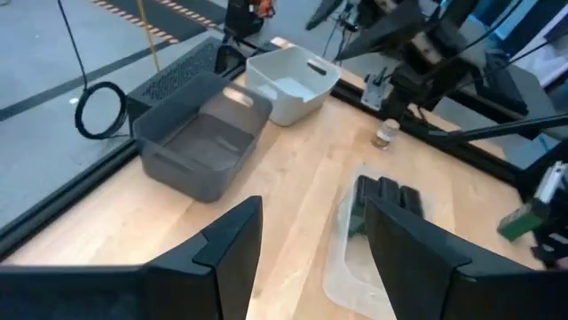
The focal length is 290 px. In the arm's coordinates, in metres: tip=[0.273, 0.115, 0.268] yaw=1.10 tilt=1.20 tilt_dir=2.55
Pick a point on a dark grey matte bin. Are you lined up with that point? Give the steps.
Dark grey matte bin: pixel (200, 141)
Spot straight below the gripper: below the picture
Offset right in the picture: about -0.088 m
Offset up in the picture: about 0.319 m
Picture right, in the arm's axes = (cos(yaw), sin(yaw)) = (cos(1.10), sin(1.10)) = (0.454, 0.891)
Picture up, in the arm's axes = (-sin(yaw), cos(yaw)) = (-0.891, 0.454)
Move = offset right * picture right + offset up * picture up = -0.088 * (0.454, 0.891) + 0.319 * (-0.891, 0.454) = (-0.324, 0.066) m
New position = tip + move = (0.273, 0.115) + (-0.324, 0.066) = (-0.051, 0.181) m
Length of the move = sqrt((-0.324)^2 + 0.066^2) = 0.331 m
Lined up (within 0.02 m)? 0.331 >= 0.02, so no
